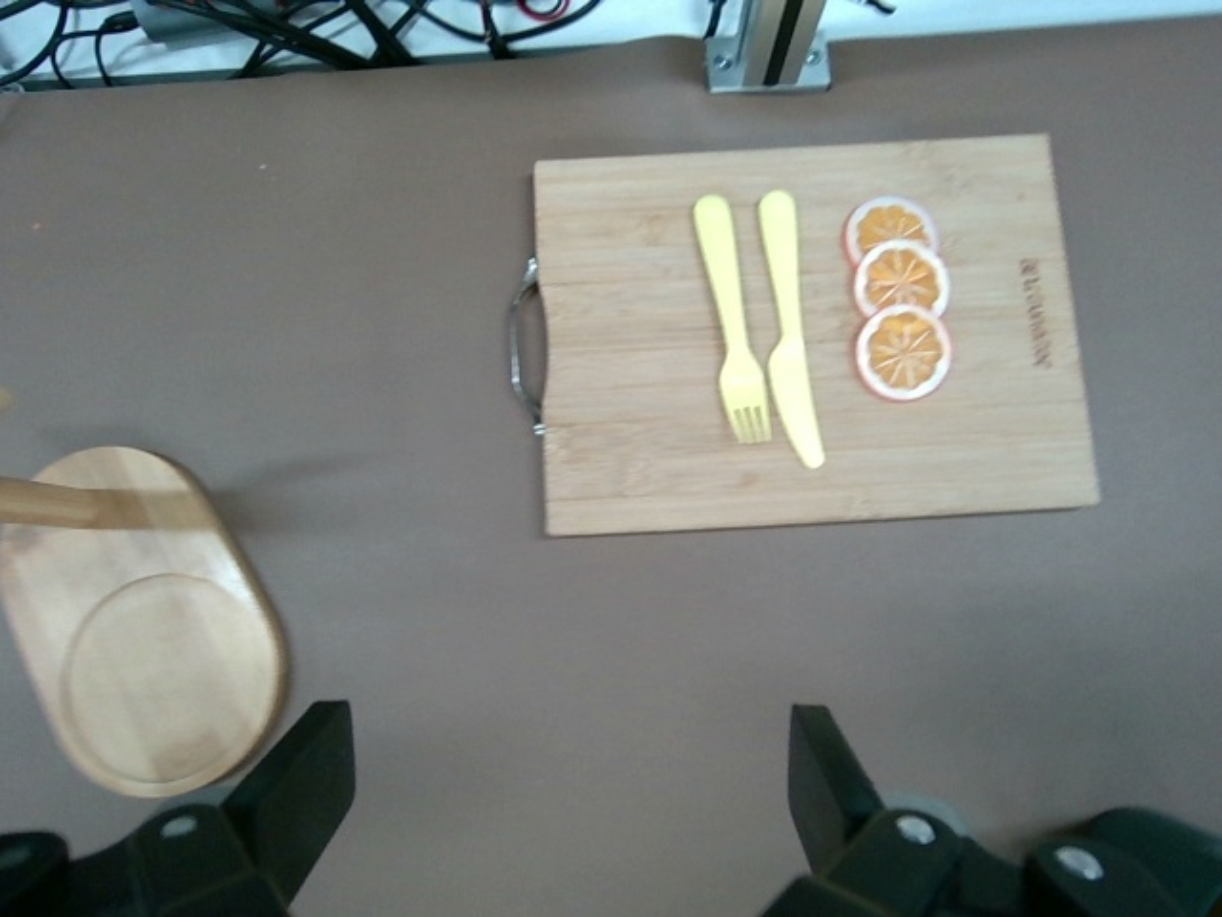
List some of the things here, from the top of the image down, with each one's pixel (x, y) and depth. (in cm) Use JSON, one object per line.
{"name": "orange slice", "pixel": [879, 220], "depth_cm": 45.6}
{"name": "orange slice", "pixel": [900, 272], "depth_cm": 44.7}
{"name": "orange slice", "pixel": [904, 352], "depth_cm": 44.1}
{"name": "yellow knife", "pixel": [787, 369], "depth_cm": 44.3}
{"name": "yellow fork", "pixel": [741, 383], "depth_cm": 44.1}
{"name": "wooden cutting board", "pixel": [636, 438], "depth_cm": 44.3}
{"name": "wooden tray", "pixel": [151, 652], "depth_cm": 43.8}

